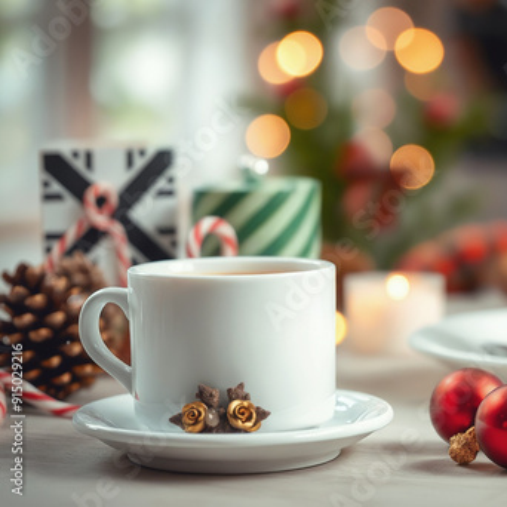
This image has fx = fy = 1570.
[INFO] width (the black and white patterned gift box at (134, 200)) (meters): 0.083
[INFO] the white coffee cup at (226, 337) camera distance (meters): 0.699
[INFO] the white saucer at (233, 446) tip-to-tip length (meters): 0.134
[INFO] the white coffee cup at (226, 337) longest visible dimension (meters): 0.113
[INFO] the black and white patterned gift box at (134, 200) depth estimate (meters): 0.928
